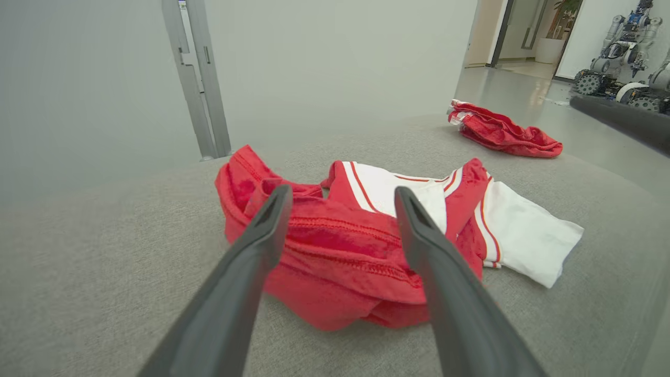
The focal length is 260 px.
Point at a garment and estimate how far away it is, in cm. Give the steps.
Pixel: (487, 127)
Edges: (450, 115), (559, 154)
Size in the image = √((559 − 450)² + (154 − 115)²) = 116 px
Actual size ≈ 20.1 cm
Depth = focal length × actual size ÷ size in the image = 260 × 20.1 ÷ 116 = 45.1 cm
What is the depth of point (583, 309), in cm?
21.4
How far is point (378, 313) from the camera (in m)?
0.171
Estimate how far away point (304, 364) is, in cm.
16.2
